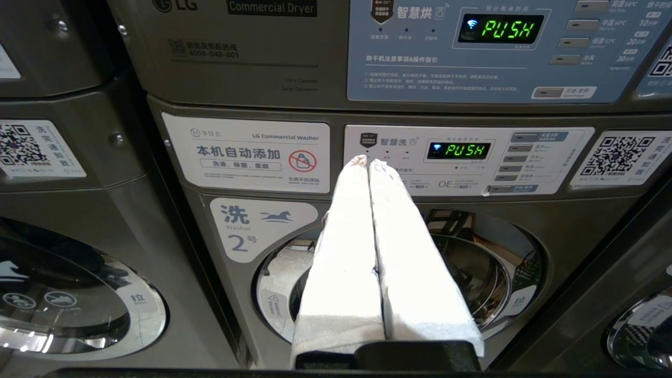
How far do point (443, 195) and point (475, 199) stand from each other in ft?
0.15

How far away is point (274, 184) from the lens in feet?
1.42

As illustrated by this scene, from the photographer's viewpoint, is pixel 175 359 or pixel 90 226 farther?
pixel 175 359

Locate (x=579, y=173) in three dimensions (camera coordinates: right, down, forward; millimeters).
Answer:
(303, -22, 430)

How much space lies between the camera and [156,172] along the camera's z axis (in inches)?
19.07

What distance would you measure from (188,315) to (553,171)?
27.92 inches

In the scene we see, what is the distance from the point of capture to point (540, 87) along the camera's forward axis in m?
0.34

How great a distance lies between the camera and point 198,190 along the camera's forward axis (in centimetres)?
45.3

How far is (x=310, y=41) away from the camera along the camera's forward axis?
0.30 m

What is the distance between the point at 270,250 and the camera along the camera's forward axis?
52.8 cm

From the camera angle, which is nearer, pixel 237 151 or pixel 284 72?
pixel 284 72

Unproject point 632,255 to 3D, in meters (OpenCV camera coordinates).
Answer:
(0.489, 0.107, 0.568)

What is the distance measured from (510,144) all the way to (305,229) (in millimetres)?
282

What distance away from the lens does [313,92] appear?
339 millimetres

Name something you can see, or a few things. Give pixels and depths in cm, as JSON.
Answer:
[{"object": "washer door", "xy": [473, 273], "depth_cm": 60.9}]

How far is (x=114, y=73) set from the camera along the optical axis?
39.0 centimetres

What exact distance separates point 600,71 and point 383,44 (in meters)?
0.21

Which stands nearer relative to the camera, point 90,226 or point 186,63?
point 186,63
